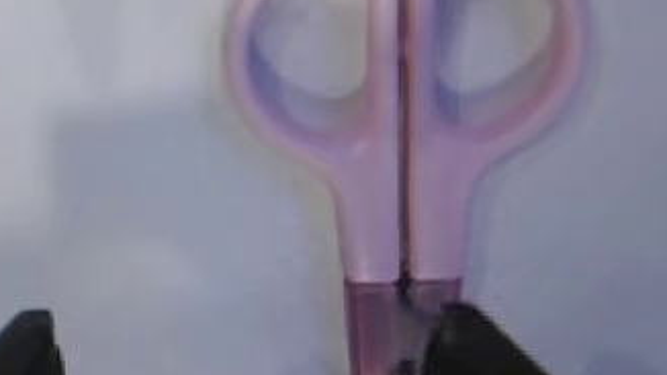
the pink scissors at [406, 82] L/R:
Right.
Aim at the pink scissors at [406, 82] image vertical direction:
Up.
